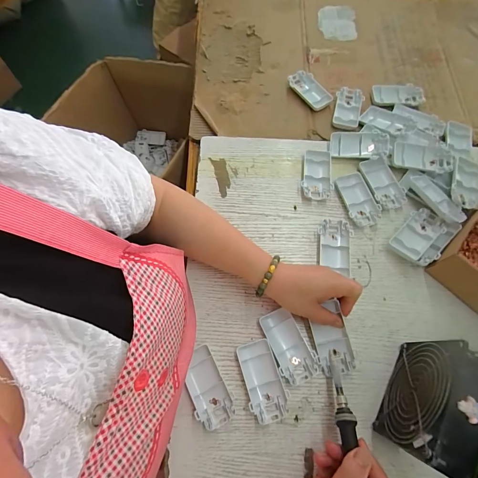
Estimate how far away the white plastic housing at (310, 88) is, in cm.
56.1
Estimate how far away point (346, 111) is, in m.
0.53
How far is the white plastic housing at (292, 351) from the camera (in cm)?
38.9
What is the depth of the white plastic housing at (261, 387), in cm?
37.5
